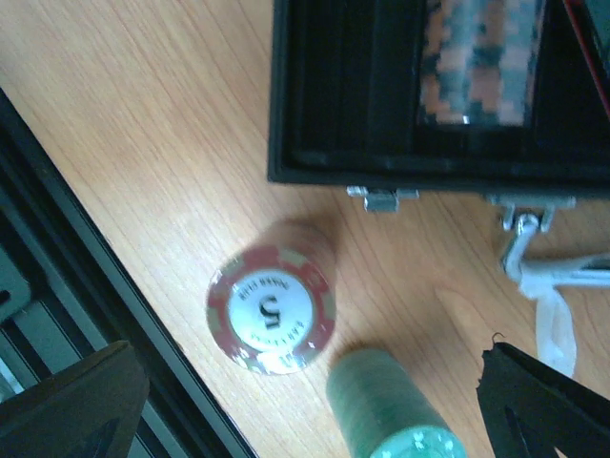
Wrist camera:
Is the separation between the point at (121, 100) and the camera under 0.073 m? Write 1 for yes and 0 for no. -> 0
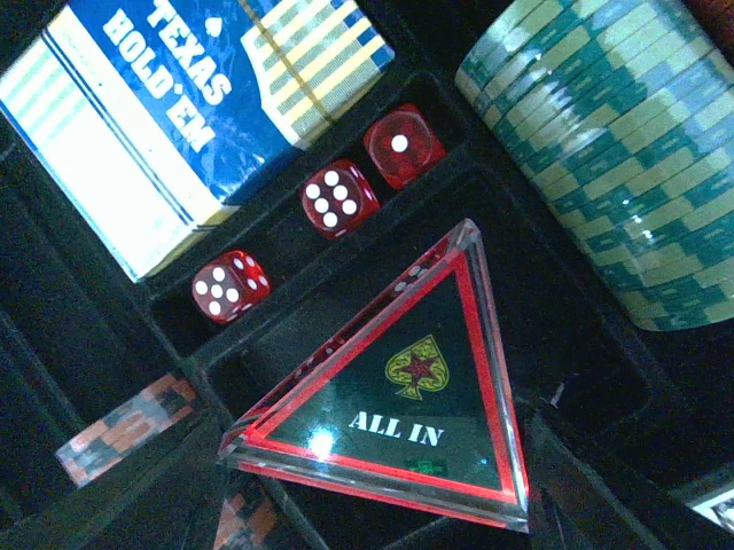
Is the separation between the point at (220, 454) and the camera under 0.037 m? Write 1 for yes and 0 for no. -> 0
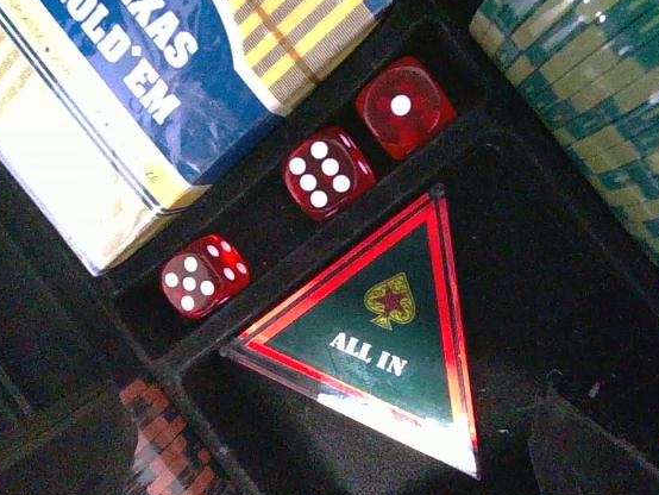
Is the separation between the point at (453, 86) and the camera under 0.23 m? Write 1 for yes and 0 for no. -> 1
